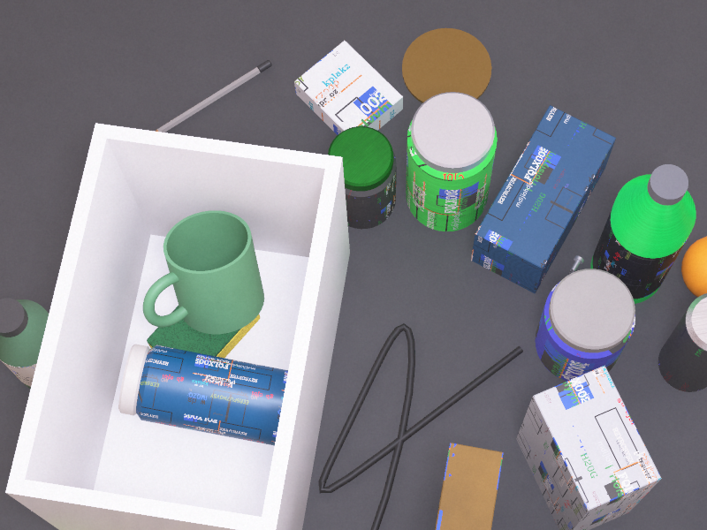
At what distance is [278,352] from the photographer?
127.9cm

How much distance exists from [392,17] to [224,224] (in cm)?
31.1

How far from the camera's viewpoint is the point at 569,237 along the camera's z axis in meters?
1.31

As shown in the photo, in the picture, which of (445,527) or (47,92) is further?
(47,92)

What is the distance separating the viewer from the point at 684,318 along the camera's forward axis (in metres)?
1.15

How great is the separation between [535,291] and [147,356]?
359 mm

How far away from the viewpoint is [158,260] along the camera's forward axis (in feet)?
4.30

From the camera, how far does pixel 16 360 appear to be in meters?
1.18

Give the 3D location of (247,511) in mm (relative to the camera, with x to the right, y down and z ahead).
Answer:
(-93, 217, 1231)

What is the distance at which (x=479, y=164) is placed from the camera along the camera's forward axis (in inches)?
47.00

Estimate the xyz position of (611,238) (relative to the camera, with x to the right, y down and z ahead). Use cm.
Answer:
(21.9, -2.3, 119.1)

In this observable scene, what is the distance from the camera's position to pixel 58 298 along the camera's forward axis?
3.517 ft

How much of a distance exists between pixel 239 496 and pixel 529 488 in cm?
25.5

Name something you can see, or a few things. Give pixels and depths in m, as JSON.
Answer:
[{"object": "jar", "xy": [203, 393], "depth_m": 1.176}]

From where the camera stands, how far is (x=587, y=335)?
1169mm

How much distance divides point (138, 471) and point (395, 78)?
1.482 feet

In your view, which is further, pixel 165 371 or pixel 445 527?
pixel 165 371

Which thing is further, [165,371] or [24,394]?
[24,394]
